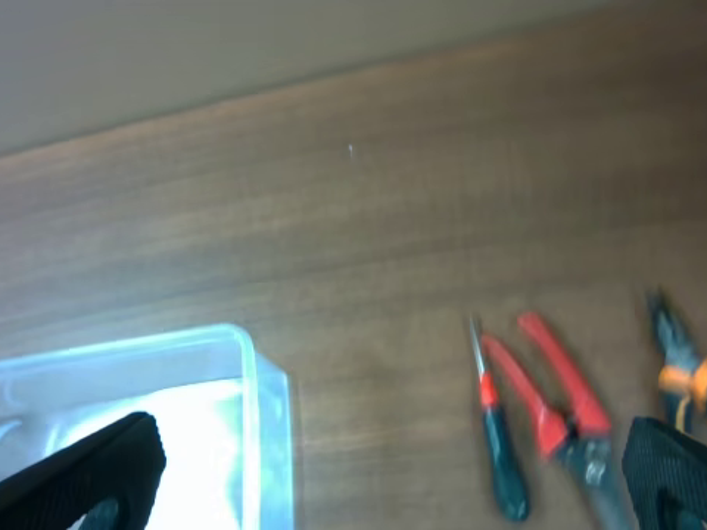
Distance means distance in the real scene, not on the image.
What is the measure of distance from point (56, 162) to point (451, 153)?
436 mm

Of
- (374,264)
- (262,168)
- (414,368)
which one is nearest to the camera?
(414,368)

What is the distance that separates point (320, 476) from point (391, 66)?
1.309 feet

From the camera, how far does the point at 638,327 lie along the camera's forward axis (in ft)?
1.110

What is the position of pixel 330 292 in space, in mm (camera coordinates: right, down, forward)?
(-18, 23, 412)

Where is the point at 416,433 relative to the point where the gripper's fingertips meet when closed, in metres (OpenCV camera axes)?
(0.038, 0.089, 0.254)

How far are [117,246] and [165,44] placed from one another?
8.09 inches

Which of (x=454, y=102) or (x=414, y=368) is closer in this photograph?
(x=414, y=368)

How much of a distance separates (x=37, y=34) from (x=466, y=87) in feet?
1.339

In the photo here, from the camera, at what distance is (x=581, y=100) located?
0.430 m

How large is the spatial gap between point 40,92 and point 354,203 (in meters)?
0.367

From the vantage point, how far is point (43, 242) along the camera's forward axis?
51.2 cm

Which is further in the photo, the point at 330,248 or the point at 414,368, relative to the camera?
the point at 330,248

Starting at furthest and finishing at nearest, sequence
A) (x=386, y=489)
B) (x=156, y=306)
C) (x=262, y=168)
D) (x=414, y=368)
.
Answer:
(x=262, y=168) > (x=156, y=306) > (x=414, y=368) > (x=386, y=489)

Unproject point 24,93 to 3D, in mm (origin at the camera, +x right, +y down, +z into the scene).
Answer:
(-347, -182, 533)

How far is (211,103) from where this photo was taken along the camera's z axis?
21.24 inches

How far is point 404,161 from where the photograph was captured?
0.449 metres

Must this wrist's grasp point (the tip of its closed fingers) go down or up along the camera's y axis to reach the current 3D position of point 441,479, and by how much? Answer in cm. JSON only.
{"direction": "down", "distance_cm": 11.6}

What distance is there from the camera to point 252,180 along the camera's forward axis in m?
0.482

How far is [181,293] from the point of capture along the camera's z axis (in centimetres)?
44.7

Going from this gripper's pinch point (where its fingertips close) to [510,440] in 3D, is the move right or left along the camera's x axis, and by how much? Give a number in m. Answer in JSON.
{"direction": "right", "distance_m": 0.102}

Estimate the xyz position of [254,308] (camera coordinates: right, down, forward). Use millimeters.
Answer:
(-85, 38, 423)

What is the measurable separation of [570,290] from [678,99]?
0.216m

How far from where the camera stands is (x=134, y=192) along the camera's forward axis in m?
0.511

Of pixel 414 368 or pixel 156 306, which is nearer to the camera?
pixel 414 368

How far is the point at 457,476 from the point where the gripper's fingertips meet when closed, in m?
0.269

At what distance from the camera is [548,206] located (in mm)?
395
